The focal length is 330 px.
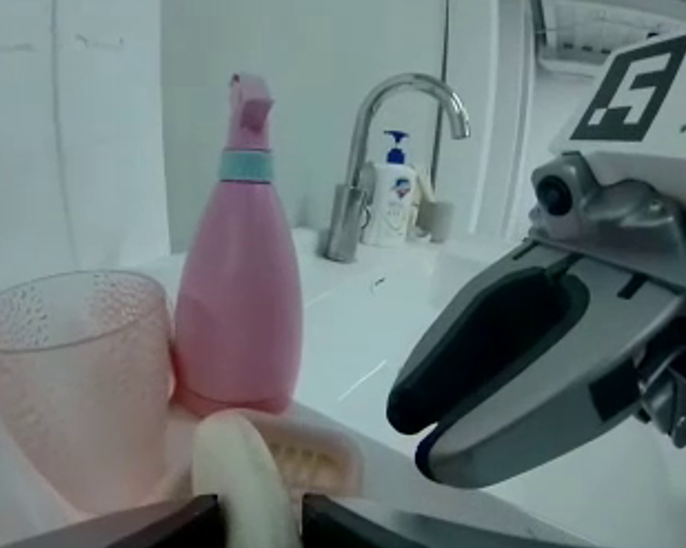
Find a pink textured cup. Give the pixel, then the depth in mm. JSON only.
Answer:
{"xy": [69, 367], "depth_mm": 72}

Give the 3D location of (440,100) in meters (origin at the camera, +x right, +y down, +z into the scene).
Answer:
(0.128, -0.219, 0.423)

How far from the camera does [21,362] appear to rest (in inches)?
2.48

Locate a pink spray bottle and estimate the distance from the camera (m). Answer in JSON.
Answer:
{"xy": [238, 289], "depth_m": 0.159}

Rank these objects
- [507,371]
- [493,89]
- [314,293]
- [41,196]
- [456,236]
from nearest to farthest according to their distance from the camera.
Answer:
[507,371]
[41,196]
[314,293]
[456,236]
[493,89]

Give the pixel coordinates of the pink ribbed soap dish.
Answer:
[320,460]

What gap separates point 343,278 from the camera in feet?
1.486

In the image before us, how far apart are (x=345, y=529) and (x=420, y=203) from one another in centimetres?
81.9

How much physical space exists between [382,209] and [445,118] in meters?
1.211

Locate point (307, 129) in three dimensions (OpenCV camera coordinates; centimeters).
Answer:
(-6.6, -30.6, 70.2)

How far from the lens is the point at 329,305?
40.0cm

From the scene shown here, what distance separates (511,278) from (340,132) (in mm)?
749

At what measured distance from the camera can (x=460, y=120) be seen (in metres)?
0.419

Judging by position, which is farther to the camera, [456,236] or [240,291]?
[456,236]

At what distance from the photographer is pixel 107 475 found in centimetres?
9.1

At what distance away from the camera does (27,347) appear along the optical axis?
0.103 m

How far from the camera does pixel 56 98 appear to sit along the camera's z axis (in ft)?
0.612

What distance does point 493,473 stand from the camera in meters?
0.103

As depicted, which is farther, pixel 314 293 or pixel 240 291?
pixel 314 293

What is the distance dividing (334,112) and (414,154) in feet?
1.917
